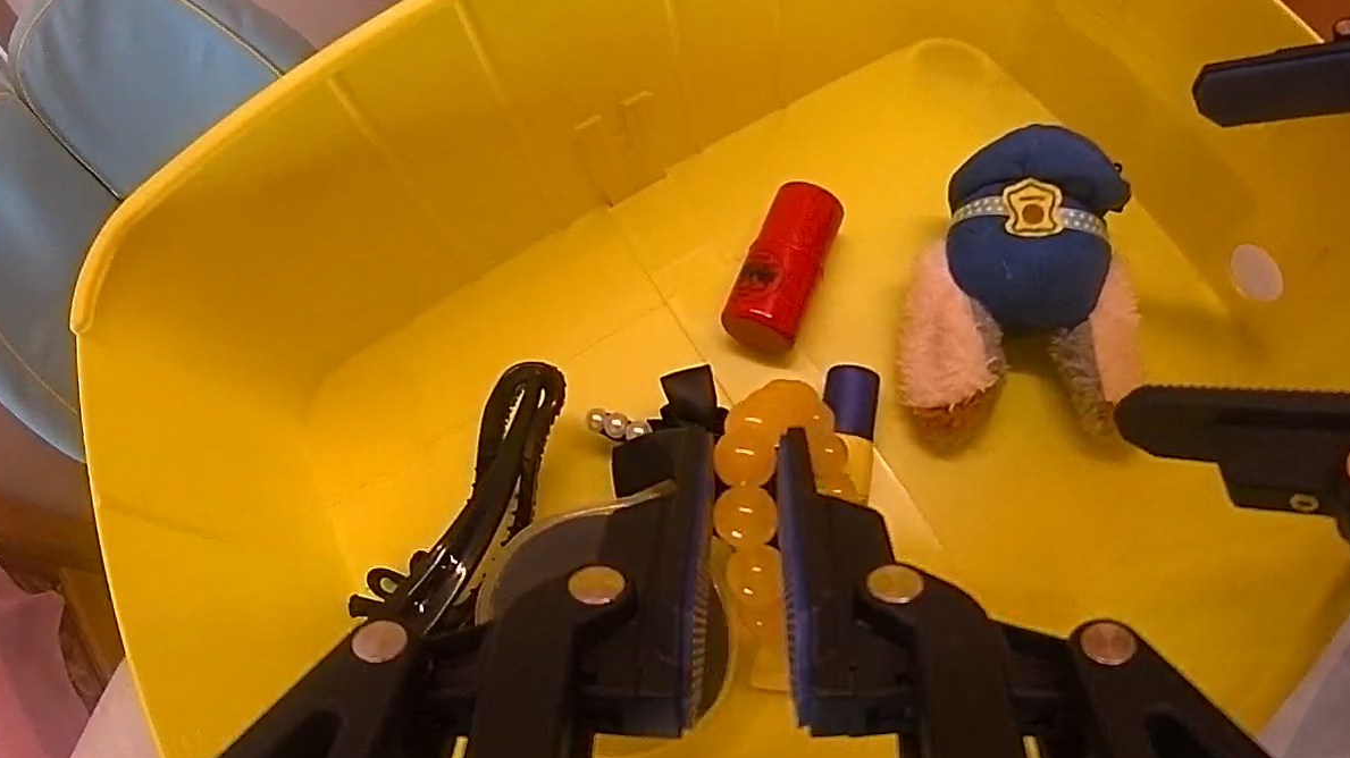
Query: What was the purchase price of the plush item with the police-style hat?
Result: The photo cannot show that.
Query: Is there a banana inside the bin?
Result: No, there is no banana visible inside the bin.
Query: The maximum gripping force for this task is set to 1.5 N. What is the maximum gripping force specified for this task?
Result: The maximum gripping force is 1.5 N.
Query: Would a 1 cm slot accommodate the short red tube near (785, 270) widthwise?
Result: No.
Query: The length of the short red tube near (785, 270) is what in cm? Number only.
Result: 5.8
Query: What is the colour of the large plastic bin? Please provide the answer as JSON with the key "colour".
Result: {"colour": "yellow"}
